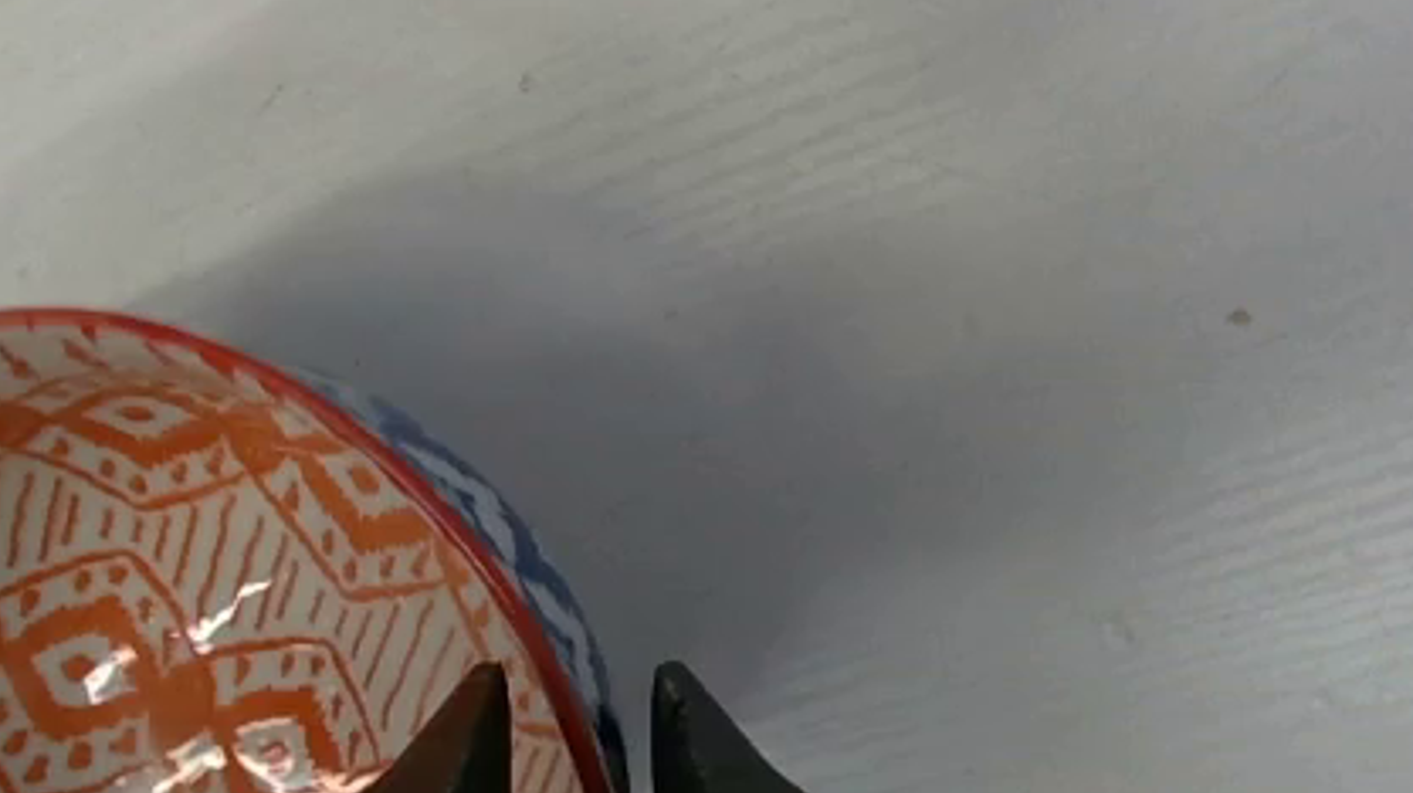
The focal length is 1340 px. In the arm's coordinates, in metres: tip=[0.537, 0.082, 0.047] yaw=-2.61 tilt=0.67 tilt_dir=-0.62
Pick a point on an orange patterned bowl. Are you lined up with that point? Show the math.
Orange patterned bowl: pixel (96, 659)
Going straight down, the gripper lands at: (585, 667)
Gap right in the image ≈ -0.074 m
Gap up in the image ≈ -0.011 m
Image right, in the arm's axes = (cos(yaw), sin(yaw)) = (cos(-2.61), sin(-2.61)) = (-0.862, -0.507)
Image up, in the arm's axes = (-sin(yaw), cos(yaw)) = (0.507, -0.862)
Move = gap right * image right + gap up * image up = -0.074 * (-0.862, -0.507) + (-0.011) * (0.507, -0.862) = (0.058, 0.047) m
Target = tip + move = (0.537, 0.082) + (0.058, 0.047) = (0.595, 0.129) m
Distance to move = sqrt(0.058^2 + 0.047^2) = 0.075 m
Lined up (within 0.02 m)? 0.075 >= 0.02, so no
